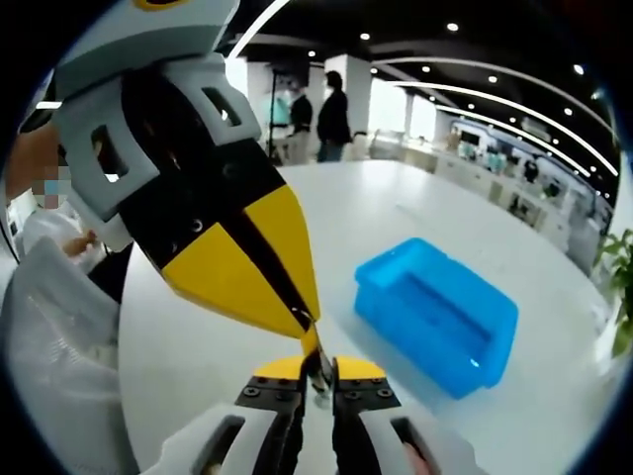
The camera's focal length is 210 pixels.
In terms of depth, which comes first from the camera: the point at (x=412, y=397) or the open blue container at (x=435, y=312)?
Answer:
It looks like the point at (x=412, y=397) is nearer.
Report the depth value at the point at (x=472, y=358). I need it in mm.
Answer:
About 159 mm from the camera.
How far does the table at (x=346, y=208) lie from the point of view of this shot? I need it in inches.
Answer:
That's 17.7 in.
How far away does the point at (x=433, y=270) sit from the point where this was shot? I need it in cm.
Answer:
I'd say 24.0 cm.
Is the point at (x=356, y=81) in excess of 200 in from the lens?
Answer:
No
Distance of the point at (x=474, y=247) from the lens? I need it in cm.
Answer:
It's about 35.0 cm away.
